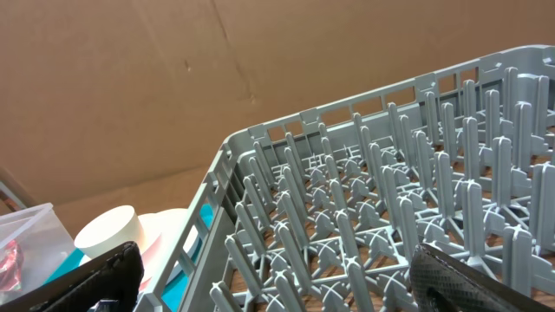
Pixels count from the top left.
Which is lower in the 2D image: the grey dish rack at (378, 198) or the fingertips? the fingertips
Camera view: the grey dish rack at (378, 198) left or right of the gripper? right
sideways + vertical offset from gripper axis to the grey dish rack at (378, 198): 5.1 inches right; 5.1 inches down
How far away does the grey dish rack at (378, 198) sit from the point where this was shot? about 14.2 inches
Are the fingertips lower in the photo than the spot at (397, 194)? yes
